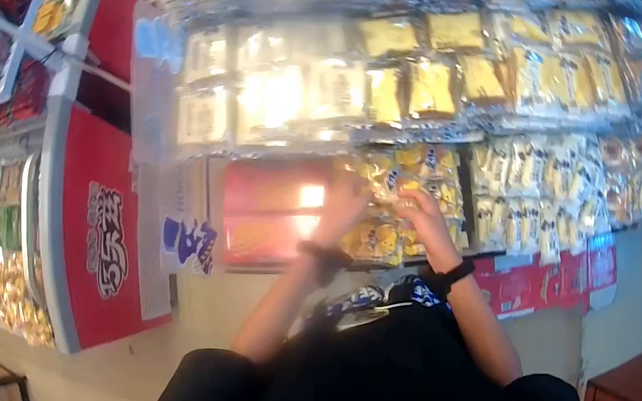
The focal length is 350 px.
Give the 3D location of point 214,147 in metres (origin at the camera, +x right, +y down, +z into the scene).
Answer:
(-0.183, -0.089, 0.572)

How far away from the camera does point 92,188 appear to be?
0.984 metres

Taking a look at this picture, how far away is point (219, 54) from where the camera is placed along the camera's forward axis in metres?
0.584

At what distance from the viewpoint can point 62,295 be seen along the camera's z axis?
30.87 inches

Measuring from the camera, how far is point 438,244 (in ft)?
1.655

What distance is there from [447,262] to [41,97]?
1.164 metres

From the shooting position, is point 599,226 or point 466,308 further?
point 599,226

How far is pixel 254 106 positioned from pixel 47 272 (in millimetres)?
779

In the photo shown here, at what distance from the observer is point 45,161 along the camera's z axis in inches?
31.61

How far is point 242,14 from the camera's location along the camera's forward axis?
549mm

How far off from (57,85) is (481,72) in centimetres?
116.3

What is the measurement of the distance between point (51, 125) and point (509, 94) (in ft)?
3.981

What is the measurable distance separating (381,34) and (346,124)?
7.76 inches

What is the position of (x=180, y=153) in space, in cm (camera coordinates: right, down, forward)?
(-25.2, -8.1, 58.2)

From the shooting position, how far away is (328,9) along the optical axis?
549 mm

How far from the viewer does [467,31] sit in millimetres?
557

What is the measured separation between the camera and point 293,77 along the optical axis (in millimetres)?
564

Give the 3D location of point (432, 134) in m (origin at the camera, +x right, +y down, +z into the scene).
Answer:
(0.205, -0.118, 0.606)

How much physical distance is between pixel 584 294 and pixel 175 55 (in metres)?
1.967
